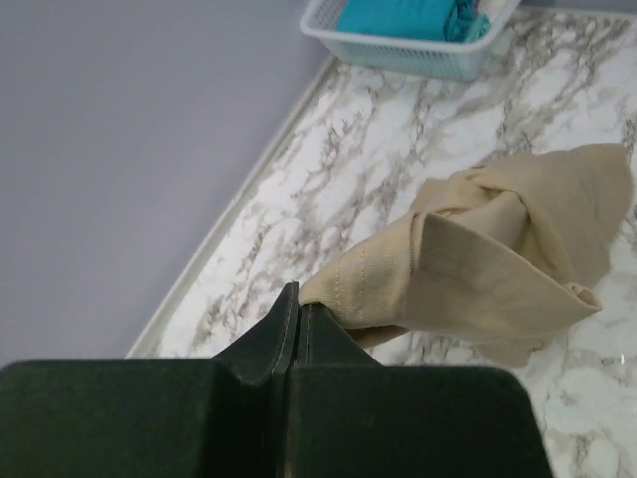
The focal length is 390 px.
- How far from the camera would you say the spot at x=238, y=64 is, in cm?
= 63.8
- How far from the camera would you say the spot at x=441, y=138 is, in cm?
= 61.5
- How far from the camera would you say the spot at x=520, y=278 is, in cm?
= 16.8
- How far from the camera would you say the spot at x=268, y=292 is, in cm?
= 63.2
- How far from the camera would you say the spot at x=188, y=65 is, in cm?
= 57.4
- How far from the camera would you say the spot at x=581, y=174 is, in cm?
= 36.6
